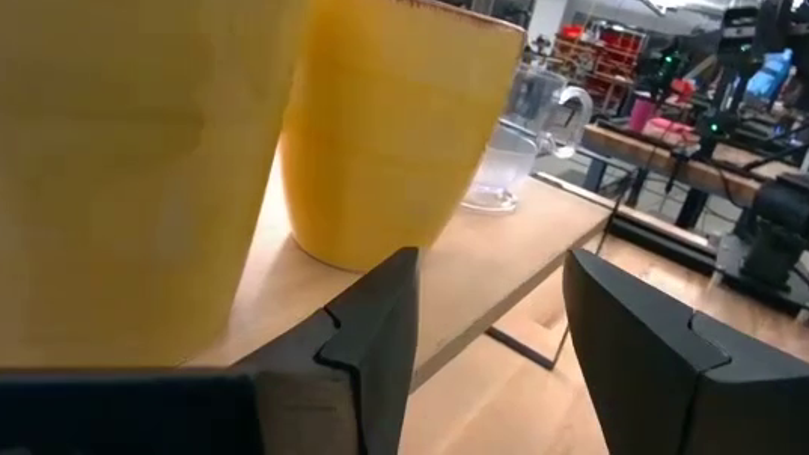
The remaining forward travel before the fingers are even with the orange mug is 2.5 inches.
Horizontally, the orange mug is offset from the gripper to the left.
